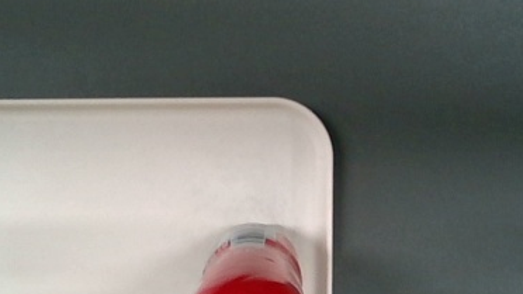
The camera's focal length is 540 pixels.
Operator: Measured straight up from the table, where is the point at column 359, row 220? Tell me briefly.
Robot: It's 0.000 m up.
